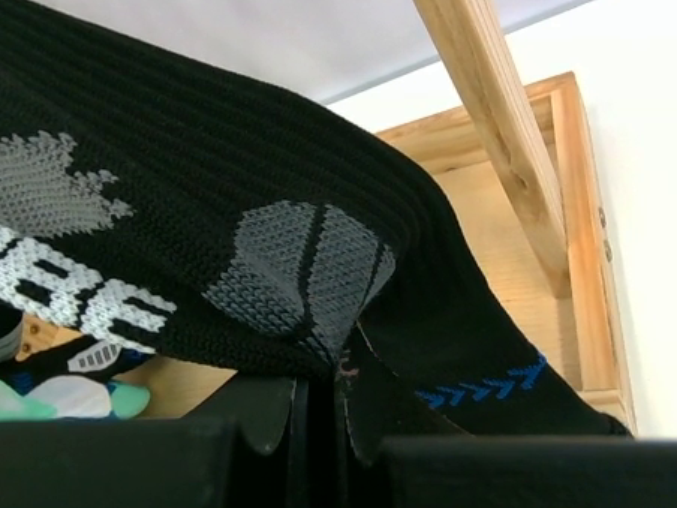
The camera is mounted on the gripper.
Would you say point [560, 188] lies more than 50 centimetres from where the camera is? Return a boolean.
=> false
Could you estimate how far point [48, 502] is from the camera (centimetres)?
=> 3.1
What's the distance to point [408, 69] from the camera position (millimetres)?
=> 588
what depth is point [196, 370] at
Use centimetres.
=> 47.1
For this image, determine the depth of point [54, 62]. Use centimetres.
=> 11.1
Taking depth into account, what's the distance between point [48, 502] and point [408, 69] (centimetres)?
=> 59.8
